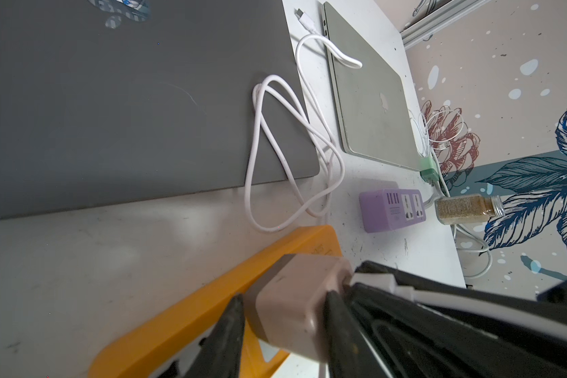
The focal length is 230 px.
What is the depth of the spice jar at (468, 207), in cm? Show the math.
Real span: about 5.7 cm
Opposite edges: (468, 195), (470, 222)
Span in pixels = sqrt((470 - 468)^2 + (222 - 195)^2) = 27 px
Depth = focal length * real span / span in pixels = 230 * 5.7 / 27 = 48.6 cm
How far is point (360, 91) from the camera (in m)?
0.336
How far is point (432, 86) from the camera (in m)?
0.695
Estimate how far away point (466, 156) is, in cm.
64.6
